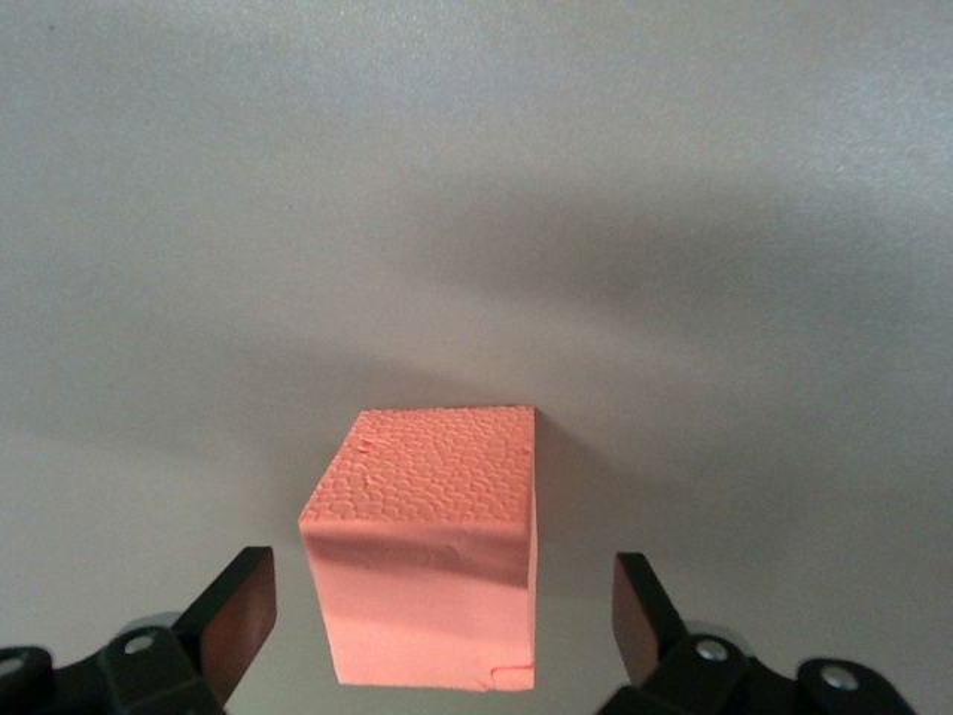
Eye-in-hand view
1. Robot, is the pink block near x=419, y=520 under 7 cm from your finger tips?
Yep.
